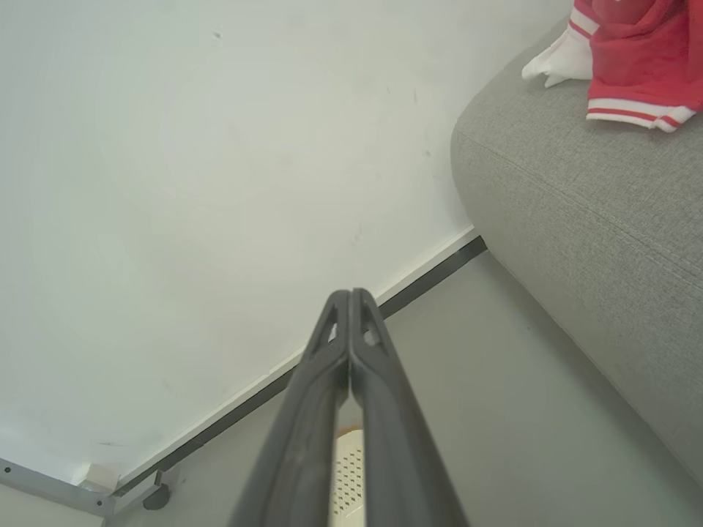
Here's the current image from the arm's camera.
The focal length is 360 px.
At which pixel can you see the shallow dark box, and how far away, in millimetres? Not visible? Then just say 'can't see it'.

can't see it

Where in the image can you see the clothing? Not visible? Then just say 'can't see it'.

(x=657, y=50)

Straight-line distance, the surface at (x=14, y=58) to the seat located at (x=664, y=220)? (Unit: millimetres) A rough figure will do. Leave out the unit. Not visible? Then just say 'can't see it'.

720

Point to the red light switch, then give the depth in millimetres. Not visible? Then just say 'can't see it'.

can't see it

